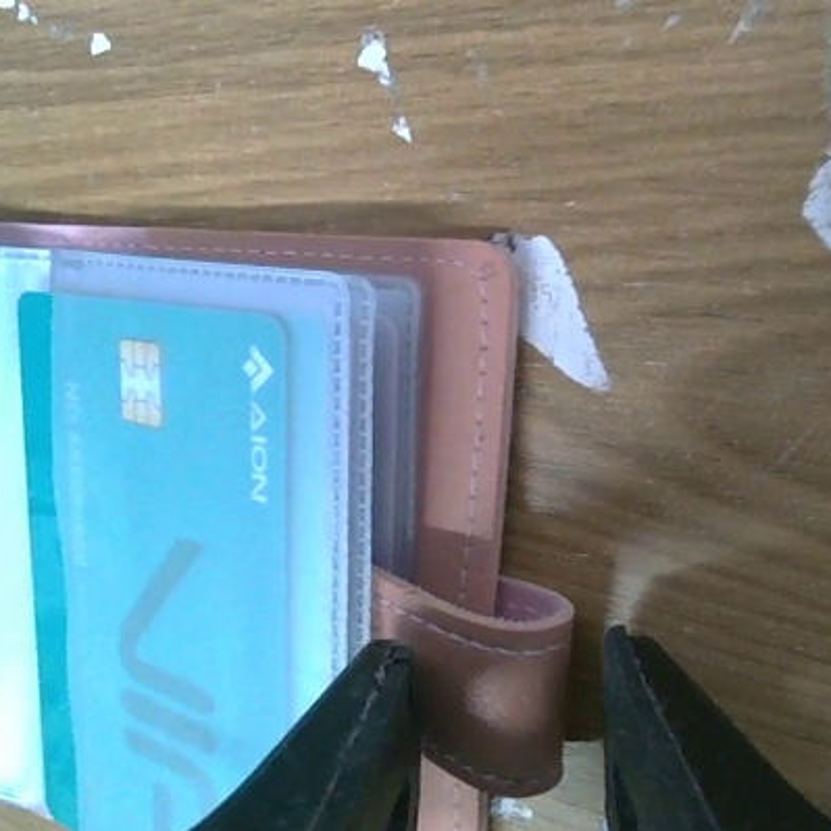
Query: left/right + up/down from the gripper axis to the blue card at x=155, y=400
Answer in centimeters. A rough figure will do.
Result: 5 cm left and 3 cm up
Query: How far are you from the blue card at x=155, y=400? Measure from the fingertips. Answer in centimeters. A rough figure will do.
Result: 6 cm
